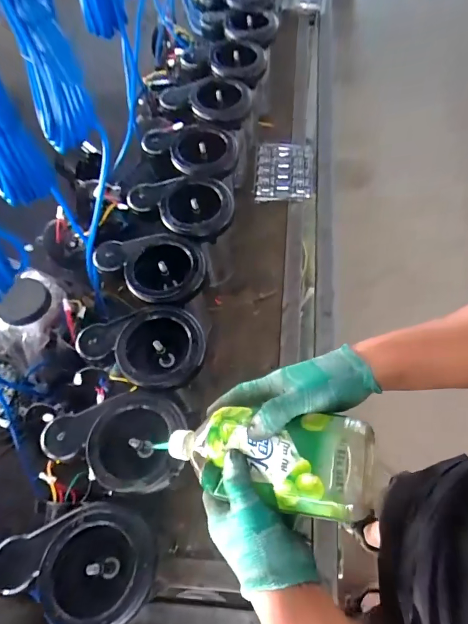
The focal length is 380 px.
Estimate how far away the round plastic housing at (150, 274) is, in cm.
57.4
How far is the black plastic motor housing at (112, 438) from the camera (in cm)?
47.1
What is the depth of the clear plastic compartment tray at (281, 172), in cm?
86.1
